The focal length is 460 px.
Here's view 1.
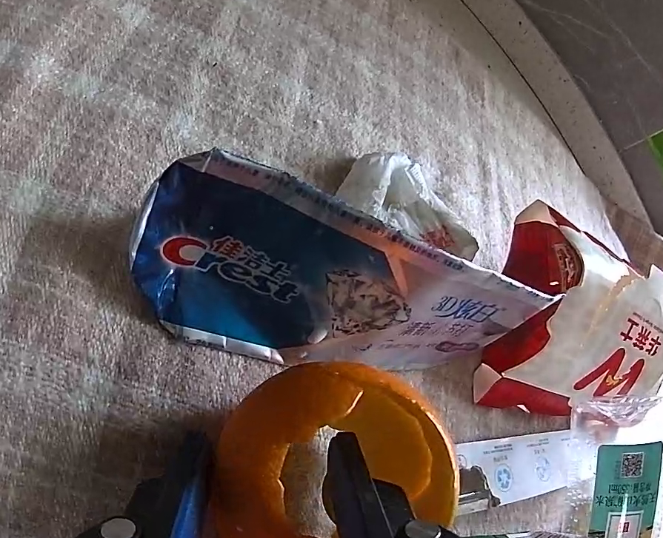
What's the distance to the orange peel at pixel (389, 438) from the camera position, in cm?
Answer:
The camera sees the orange peel at pixel (389, 438) at a depth of 10.7 centimeters.
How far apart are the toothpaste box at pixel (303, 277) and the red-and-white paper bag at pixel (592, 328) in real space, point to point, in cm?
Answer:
The straight-line distance between the toothpaste box at pixel (303, 277) and the red-and-white paper bag at pixel (592, 328) is 13.2 centimeters.
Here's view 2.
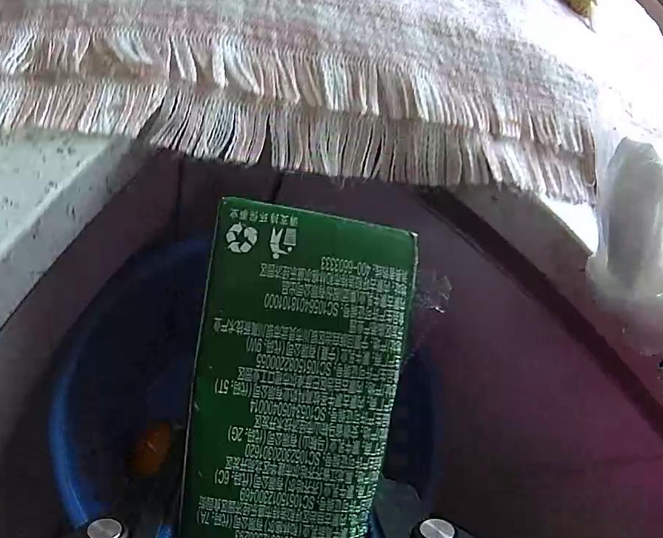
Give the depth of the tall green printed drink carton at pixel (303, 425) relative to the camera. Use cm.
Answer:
The estimated depth of the tall green printed drink carton at pixel (303, 425) from the camera is 7.8 centimeters.
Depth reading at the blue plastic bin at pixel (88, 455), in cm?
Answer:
The distance between the lens and the blue plastic bin at pixel (88, 455) is 25.1 centimeters.
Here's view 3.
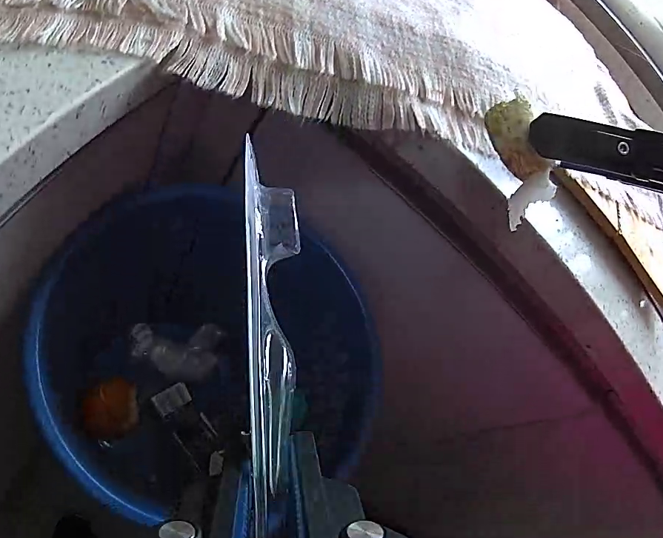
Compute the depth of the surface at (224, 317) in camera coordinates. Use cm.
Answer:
The camera is separated from the surface at (224, 317) by 48.9 centimeters.
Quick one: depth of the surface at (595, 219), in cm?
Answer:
The surface at (595, 219) appears at a camera distance of 30.0 centimeters.
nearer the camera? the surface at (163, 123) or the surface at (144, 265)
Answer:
Between the surface at (144, 265) and the surface at (163, 123), the nearer to the camera turns out to be the surface at (163, 123).
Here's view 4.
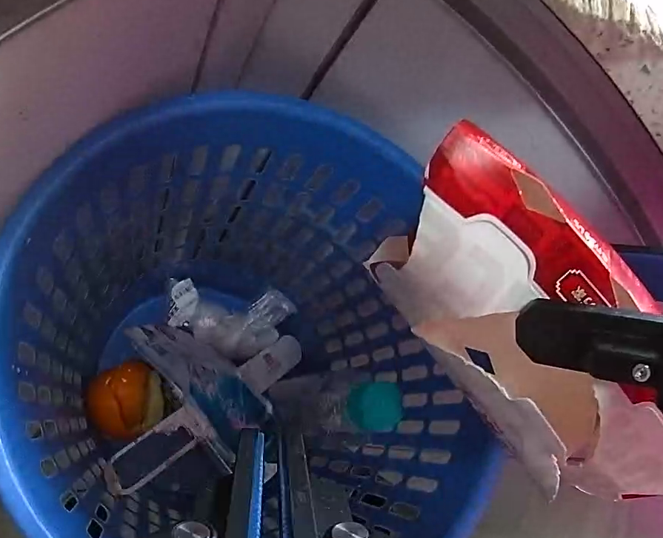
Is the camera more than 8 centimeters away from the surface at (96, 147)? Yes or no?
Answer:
yes
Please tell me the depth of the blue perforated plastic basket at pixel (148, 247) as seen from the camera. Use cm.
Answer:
The estimated depth of the blue perforated plastic basket at pixel (148, 247) from the camera is 30.6 centimeters.
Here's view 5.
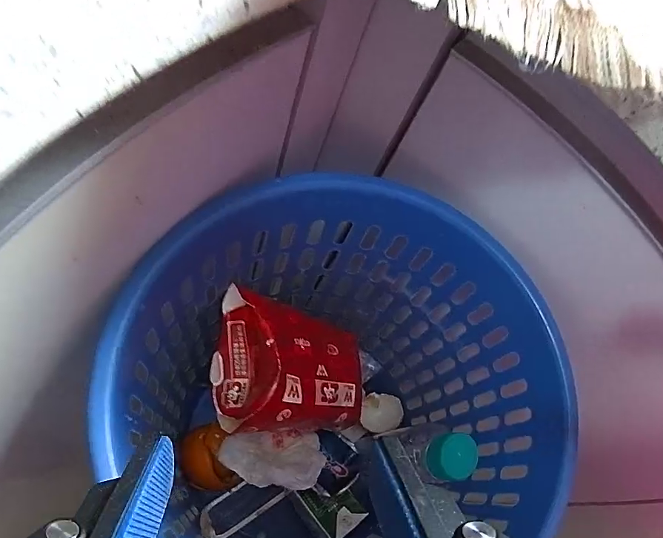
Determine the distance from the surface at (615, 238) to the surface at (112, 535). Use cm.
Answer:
From the surface at (615, 238) to the surface at (112, 535) it is 25.5 centimeters.
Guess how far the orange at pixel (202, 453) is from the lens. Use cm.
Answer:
The camera's distance to the orange at pixel (202, 453) comes out to 32.8 centimeters.
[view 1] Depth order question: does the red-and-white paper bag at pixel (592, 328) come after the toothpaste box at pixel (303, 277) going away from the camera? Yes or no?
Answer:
yes
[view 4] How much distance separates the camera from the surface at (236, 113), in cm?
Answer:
The surface at (236, 113) has a depth from the camera of 20.9 centimeters.
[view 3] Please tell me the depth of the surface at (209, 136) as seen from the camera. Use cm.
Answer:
The range from the camera to the surface at (209, 136) is 35.8 centimeters.
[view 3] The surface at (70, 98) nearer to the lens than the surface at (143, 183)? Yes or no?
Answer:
yes
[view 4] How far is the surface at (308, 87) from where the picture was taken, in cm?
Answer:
The photo places the surface at (308, 87) at a depth of 26.3 centimeters.
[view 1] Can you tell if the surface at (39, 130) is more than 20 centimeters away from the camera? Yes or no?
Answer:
no
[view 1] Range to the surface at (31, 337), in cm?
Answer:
The distance from the camera to the surface at (31, 337) is 10.2 centimeters.
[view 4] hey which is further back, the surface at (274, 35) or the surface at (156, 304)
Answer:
Ranking the surface at (274, 35) and the surface at (156, 304) by depth, the farther comes out as the surface at (156, 304).
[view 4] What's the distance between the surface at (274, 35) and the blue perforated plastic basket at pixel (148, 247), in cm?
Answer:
distance from the surface at (274, 35) to the blue perforated plastic basket at pixel (148, 247) is roughly 17.0 centimeters
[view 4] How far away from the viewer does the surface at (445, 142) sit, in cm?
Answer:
The camera sees the surface at (445, 142) at a depth of 11.9 centimeters.
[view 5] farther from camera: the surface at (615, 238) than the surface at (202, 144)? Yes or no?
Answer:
yes
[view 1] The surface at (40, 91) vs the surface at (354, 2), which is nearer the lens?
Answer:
Of the surface at (40, 91) and the surface at (354, 2), the lower depth value goes to the surface at (40, 91).
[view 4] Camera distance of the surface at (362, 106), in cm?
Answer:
From the lens, the surface at (362, 106) is about 25.2 centimeters away.
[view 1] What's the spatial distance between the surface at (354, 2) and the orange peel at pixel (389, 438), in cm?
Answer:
Measured in 3D, the distance from the surface at (354, 2) to the orange peel at pixel (389, 438) is 25.5 centimeters.
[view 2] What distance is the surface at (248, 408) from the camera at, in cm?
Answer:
By my estimate, the surface at (248, 408) is 7.8 centimeters from the camera.
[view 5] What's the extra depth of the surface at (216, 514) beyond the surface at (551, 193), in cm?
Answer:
Measured from the camera, the surface at (216, 514) sits behind the surface at (551, 193) by 5.8 centimeters.
